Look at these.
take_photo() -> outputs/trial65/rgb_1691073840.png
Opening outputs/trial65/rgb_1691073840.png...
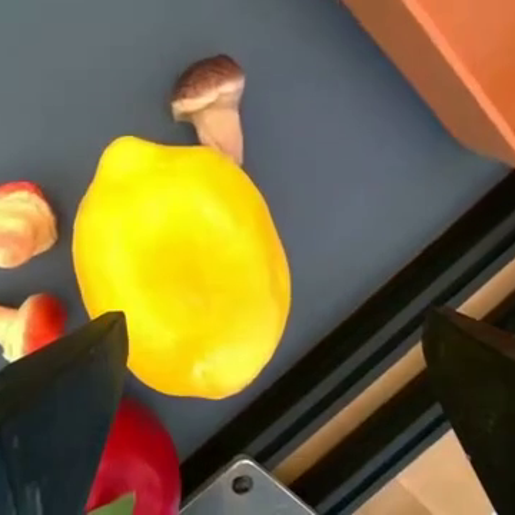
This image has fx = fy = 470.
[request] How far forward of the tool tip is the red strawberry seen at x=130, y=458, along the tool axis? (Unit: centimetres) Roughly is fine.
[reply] 2 centimetres.
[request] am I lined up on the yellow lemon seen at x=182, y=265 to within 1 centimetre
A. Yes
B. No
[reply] B. No
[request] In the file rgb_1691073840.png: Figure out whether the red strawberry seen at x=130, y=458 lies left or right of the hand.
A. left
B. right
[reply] A. left
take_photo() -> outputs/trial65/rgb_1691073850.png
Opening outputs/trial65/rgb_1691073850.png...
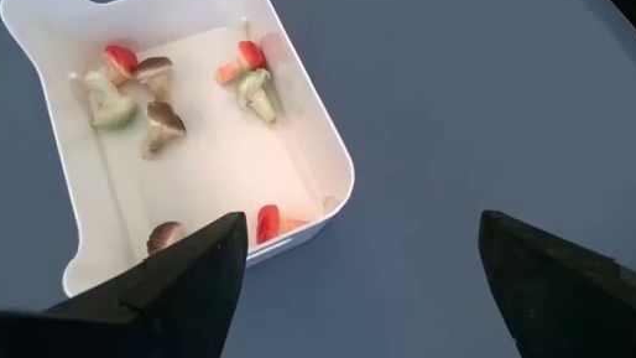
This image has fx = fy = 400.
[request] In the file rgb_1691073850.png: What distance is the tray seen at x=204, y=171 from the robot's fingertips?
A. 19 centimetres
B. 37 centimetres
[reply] A. 19 centimetres
